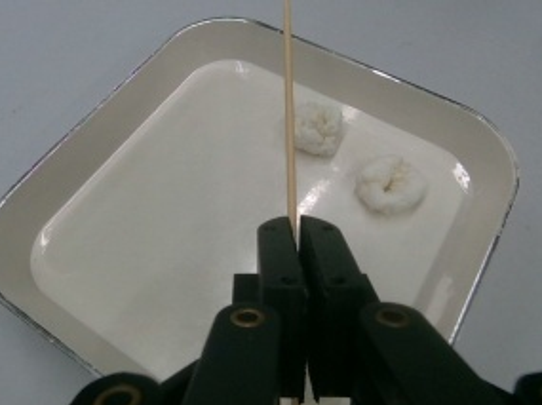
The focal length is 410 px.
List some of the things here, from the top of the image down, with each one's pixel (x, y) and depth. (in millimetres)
- white cotton ball: [318, 128], 163 mm
- white cotton ball: [390, 185], 153 mm

